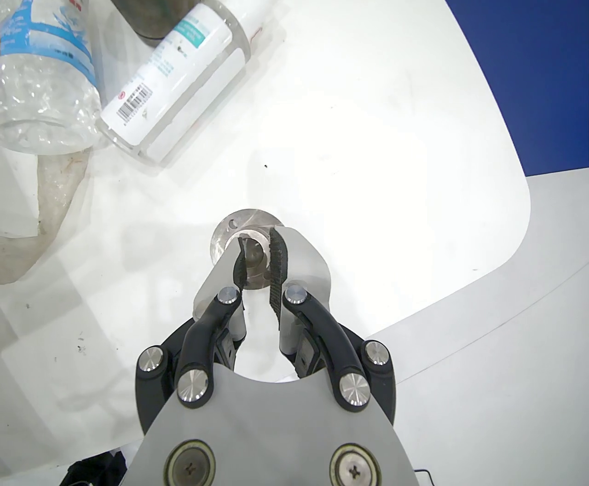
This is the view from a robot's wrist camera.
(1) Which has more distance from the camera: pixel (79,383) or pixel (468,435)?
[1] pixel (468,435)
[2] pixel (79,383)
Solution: 1
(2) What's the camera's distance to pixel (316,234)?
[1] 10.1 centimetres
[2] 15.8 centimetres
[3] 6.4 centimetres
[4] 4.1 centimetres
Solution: 2
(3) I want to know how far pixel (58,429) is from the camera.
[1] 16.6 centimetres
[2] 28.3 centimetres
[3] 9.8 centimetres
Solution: 1
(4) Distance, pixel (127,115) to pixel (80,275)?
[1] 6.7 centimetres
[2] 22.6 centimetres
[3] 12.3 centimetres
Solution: 3
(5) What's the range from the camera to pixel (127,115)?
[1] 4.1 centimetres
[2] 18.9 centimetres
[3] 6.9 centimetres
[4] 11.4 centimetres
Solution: 4
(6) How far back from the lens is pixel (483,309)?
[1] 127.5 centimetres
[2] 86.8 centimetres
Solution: 2
